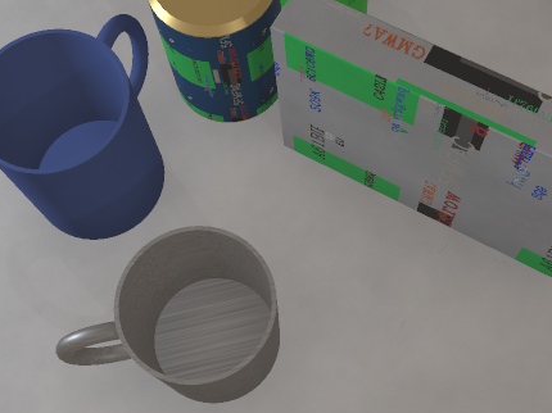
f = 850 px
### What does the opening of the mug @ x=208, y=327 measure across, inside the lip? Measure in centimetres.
7.8

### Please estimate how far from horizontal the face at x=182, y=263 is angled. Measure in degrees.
88

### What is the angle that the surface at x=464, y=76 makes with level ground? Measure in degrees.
0

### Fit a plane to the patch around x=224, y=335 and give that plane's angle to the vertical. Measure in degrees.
90

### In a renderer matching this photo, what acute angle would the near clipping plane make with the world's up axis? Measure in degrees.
68

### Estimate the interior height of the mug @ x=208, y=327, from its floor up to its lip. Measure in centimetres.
8.0

